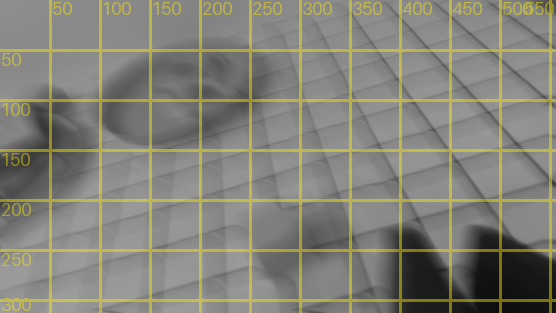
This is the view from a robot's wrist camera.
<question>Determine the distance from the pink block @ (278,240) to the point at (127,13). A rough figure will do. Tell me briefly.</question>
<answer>Looks like 16 in.</answer>
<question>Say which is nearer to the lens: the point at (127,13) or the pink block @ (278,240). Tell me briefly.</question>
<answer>Going with the pink block @ (278,240).</answer>
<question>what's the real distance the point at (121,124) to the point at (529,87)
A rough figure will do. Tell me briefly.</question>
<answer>Somewhere around 16 in.</answer>
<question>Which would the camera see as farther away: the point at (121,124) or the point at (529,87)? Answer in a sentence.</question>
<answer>The more distant is the point at (121,124).</answer>
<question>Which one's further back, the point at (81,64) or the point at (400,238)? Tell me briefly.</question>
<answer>The point at (81,64), by depth.</answer>
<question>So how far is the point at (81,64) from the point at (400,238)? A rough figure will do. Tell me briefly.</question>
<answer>Just about 22 in.</answer>
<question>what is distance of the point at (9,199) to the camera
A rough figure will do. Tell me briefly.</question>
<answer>Around 15 in.</answer>
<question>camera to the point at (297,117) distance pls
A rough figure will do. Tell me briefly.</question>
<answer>15 in.</answer>
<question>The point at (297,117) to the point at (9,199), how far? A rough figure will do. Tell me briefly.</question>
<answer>11 in or so.</answer>
